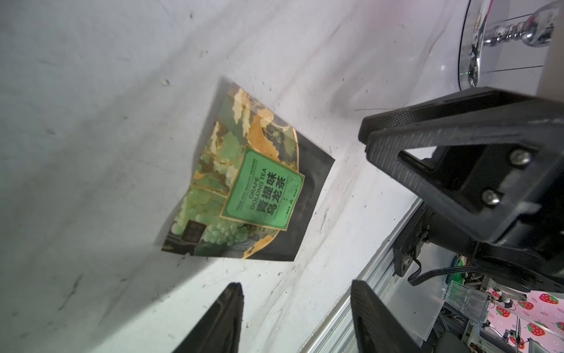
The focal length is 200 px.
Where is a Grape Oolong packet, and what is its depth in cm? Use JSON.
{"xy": [251, 196], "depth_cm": 11.4}
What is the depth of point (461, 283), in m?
0.63
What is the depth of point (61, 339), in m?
0.07
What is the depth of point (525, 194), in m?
0.08
